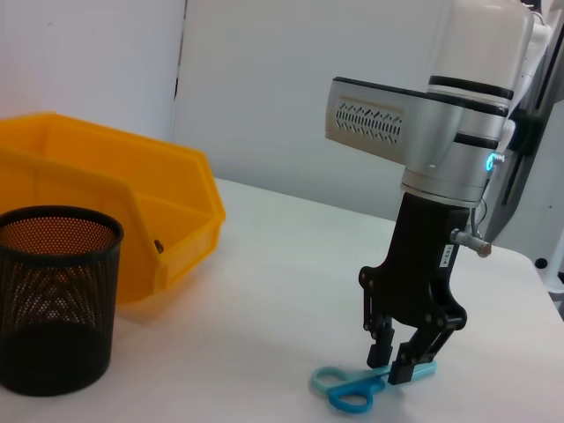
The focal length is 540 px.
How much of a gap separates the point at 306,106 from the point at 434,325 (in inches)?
21.37

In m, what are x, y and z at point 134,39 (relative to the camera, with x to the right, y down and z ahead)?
(-0.185, -0.228, 0.707)

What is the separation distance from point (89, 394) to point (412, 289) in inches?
9.04

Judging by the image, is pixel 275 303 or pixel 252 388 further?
pixel 275 303

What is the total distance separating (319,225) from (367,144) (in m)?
0.403

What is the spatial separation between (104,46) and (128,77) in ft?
0.248

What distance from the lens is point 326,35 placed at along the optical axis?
800 mm

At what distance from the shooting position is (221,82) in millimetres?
852

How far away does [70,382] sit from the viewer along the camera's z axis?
360mm

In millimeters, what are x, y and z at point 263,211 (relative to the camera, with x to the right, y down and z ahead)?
(-19, -4, 764)

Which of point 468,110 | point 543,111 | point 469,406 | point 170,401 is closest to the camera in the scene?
point 468,110

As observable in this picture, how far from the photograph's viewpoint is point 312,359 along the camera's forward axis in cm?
45.0

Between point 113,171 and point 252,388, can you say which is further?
point 113,171

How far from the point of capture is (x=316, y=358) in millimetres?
451

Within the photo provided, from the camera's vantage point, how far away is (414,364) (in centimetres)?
39.0

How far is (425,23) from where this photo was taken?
2.533 feet

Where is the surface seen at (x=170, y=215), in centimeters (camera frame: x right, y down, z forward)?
(-10.9, 0.2, 55.3)

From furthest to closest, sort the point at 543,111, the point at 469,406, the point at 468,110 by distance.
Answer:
1. the point at 543,111
2. the point at 469,406
3. the point at 468,110

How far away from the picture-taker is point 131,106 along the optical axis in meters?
0.750

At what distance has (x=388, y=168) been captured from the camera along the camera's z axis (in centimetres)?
84.7

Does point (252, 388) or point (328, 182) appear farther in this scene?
point (328, 182)

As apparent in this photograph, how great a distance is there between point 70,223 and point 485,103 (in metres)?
0.291

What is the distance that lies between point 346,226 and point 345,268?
145 mm
